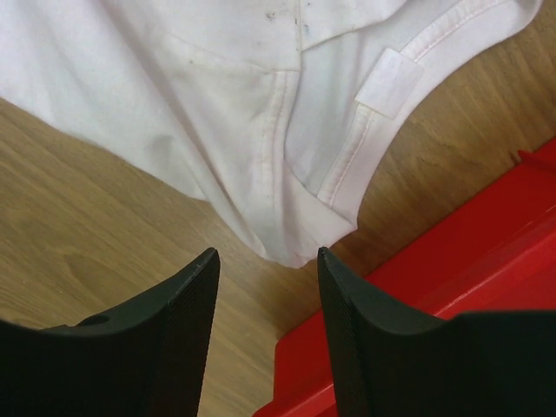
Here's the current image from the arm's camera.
Q: Next, the distance between the surface at [415, 53] and the surface at [81, 18].
A: 6.2 in.
Q: how far away is the surface at [192, 328] from the surface at [270, 220]
A: 4.3 in.
Q: The surface at [24, 340] from the surface at [373, 371], distance?
A: 2.1 in.
Q: How far is the surface at [270, 220] from where the picture was taken?
A: 8.1 in.
Q: Which sits in front relative to the camera, the surface at [81, 18] or the surface at [415, 53]?
A: The surface at [81, 18].
Q: depth of the surface at [373, 371]
A: 2.4 in.
Q: is the camera less than 13 in away from the surface at [67, 176]
(yes/no)
A: Yes.
Q: Pick the nearer of the surface at [24, 340] and the surface at [192, 328].
A: The surface at [24, 340].
